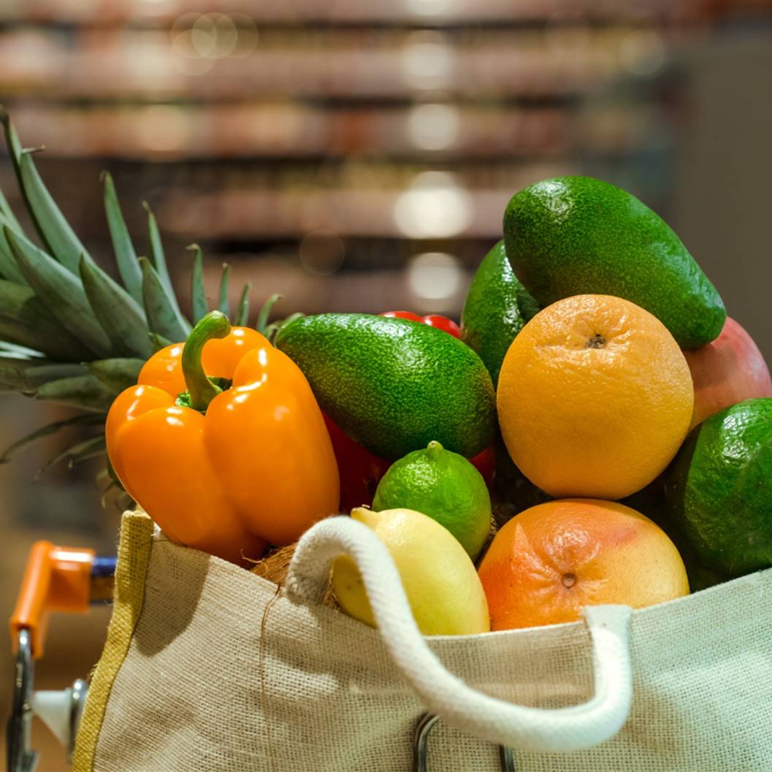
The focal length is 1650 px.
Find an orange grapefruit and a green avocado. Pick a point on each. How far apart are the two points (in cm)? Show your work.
Orange grapefruit: pixel (575, 563), depth ≈ 74.8 cm
Green avocado: pixel (608, 255), depth ≈ 83.7 cm
Difference across the image ≈ 14.6 cm
Depth difference = 83.7 - 74.8 = 8.9 cm
Total distance = sqrt(difference across the image^2 + depth difference^2) = sqrt(14.6^2 + 8.9^2) = 17.1 cm
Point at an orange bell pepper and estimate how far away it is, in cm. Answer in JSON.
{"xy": [223, 443], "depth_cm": 79.5}
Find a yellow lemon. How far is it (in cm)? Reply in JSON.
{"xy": [419, 574], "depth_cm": 71.6}
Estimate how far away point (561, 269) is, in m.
0.842
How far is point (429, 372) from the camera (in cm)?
82.2
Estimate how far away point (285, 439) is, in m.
0.800
